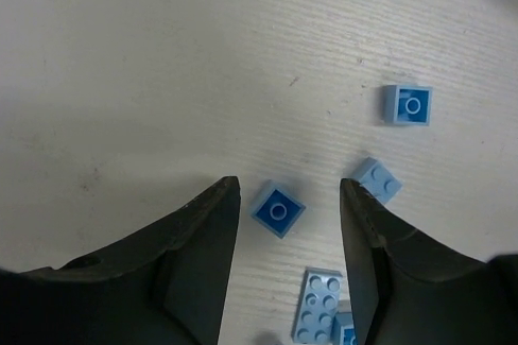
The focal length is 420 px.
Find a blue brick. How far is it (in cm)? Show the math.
Position in the image: (277, 210)
Edges: (258, 194), (293, 222)
Apparent span = √((293 − 258)² + (222 − 194)²) = 45 px
Real span ≈ 1.7 cm
Distance from the camera = focal length × real span / apparent span = 420 × 1.7 / 45 = 15.9 cm
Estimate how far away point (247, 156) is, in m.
0.165
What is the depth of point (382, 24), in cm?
17.1
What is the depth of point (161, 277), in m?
0.072
